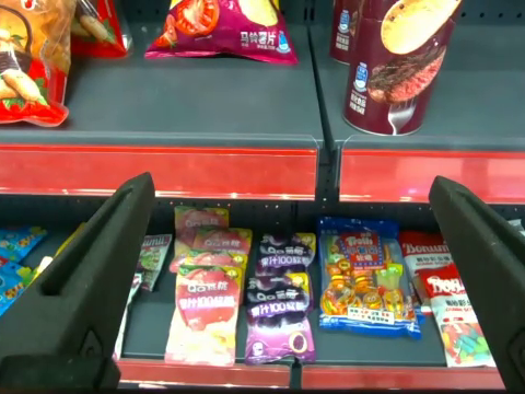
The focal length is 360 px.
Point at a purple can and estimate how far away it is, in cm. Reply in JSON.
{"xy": [399, 66], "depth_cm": 24.8}
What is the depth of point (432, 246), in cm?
67.4
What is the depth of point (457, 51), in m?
0.420
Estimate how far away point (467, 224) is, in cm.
10.4
